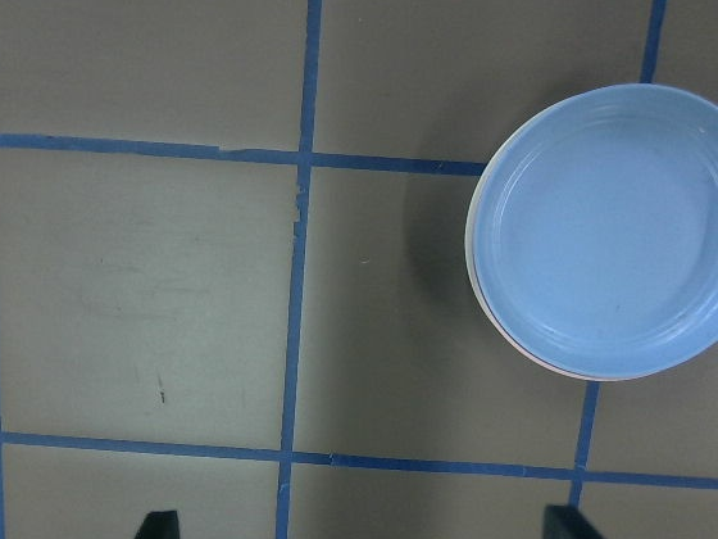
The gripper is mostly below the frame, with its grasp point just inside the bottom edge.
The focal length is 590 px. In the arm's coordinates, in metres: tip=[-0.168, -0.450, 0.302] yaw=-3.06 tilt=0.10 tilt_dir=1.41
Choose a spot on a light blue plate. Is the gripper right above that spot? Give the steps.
Light blue plate: pixel (596, 203)
Going straight down, the gripper lands at: (336, 302)
Error right in the image ~ 0.193 m
Error up in the image ~ 0.076 m
Image right, in the arm's axes = (cos(yaw), sin(yaw)) = (cos(-3.06), sin(-3.06)) = (-0.997, -0.082)
Image up, in the arm's axes = (-sin(yaw), cos(yaw)) = (0.082, -0.997)
Move = error right * image right + error up * image up = 0.193 * (-0.997, -0.082) + 0.076 * (0.082, -0.997) = (-0.186, -0.092) m
New position = tip + move = (-0.168, -0.450) + (-0.186, -0.092) = (-0.354, -0.542) m
Distance to move = sqrt((-0.186)**2 + (-0.092)**2) = 0.208 m
Lined up (within 0.02 m)? 0.208 >= 0.02, so no
